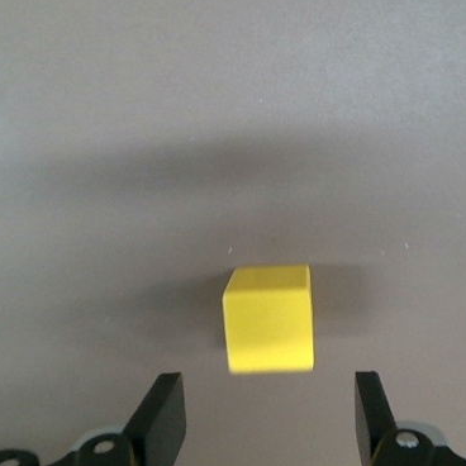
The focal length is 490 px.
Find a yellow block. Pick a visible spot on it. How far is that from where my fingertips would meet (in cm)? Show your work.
Where the fingertips would meet: pixel (268, 395), depth ≈ 16.4 cm
Yellow block: pixel (267, 298), depth ≈ 27.4 cm
Ahead = object depth - fingertip depth = 27.4 - 16.4 = 11.0 cm
Right of the fingertips ≈ -0.8 cm
Down from the fingertips ≈ -1.4 cm
Total distance = sqrt(ahead^2 + right^2 + down^2) = sqrt(11.0^2 + (-0.8)^2 + (-1.4)^2) = 11.1 cm
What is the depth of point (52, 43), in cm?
29.3
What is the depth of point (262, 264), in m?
0.321
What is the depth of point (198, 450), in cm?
35.2
